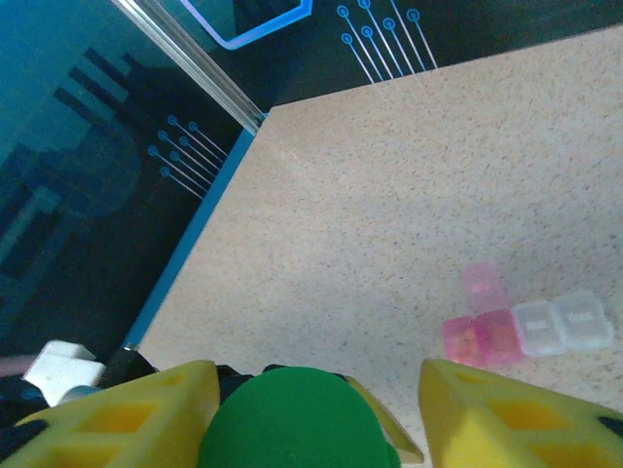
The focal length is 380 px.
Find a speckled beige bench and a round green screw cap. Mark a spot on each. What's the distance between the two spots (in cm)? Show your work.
Speckled beige bench: at (409, 195), depth ≈ 45.3 cm
Round green screw cap: at (293, 424), depth ≈ 7.6 cm
Offset in the image plane ≈ 14.7 cm
Depth offset = 45.3 - 7.6 = 37.7 cm
Straight-line distance = sqrt(offset in the image plane^2 + depth offset^2) = sqrt(14.7^2 + 37.7^2) = 40.5 cm
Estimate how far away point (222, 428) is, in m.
0.078
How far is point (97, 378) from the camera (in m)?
0.132
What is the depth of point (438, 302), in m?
0.365
